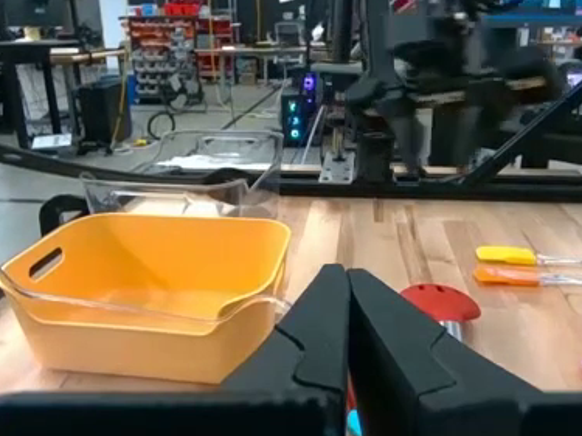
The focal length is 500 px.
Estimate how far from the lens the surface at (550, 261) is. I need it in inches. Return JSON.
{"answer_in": 21.4}

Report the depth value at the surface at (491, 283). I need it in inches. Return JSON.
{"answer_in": 19.8}

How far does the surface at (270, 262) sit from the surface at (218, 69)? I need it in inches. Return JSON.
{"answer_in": 173.9}

